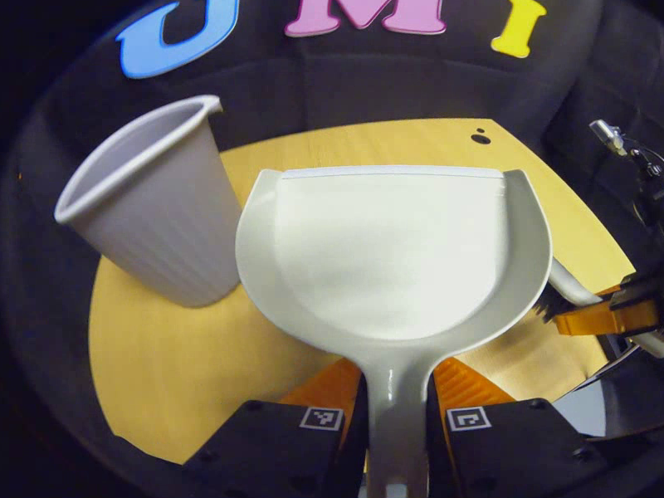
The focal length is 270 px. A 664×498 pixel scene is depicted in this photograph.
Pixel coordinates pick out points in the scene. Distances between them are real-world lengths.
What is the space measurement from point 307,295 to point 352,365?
46 mm

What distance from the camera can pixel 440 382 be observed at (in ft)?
0.287

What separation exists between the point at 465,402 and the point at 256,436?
0.237 feet

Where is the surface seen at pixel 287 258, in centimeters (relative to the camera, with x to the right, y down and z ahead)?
(-2.5, 0.6, 14.4)

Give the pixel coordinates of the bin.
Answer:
[153, 210]

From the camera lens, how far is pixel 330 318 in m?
0.130

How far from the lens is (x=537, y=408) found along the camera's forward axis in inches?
1.98

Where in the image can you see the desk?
(170, 368)

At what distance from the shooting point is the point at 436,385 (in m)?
0.086

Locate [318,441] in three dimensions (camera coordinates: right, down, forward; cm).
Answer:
(-0.8, 6.1, 5.7)

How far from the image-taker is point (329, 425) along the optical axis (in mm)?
64

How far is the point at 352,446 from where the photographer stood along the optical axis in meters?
0.064

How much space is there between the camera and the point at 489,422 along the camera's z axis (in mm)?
53

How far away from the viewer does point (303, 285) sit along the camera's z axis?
0.453ft

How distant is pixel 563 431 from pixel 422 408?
55 mm

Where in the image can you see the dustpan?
(394,260)
